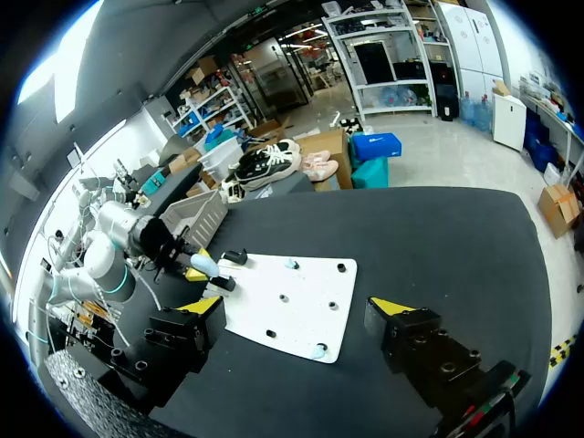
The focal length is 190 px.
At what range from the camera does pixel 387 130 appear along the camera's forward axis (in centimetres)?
206.0

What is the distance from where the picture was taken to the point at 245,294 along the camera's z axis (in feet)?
1.067

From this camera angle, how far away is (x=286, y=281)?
31.1cm

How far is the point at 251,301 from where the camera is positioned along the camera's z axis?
1.018 ft

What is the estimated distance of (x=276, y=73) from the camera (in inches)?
135.09

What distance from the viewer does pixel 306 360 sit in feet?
0.718

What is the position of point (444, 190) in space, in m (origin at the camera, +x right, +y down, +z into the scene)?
(0.301, -0.079, 0.299)

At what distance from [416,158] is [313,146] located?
1106 millimetres

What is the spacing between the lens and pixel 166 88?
3052mm

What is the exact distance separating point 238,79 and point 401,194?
3.393 m

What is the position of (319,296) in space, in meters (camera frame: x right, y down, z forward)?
(0.035, 0.099, 0.270)

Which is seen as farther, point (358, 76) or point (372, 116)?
point (372, 116)

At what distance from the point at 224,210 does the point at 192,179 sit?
1.062 meters

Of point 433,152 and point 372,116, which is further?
point 372,116

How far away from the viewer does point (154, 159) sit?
3.566 meters

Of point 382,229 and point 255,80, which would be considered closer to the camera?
point 382,229

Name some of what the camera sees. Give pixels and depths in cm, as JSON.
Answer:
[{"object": "board", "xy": [292, 307], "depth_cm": 27.5}]

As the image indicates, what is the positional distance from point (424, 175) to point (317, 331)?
5.422 ft
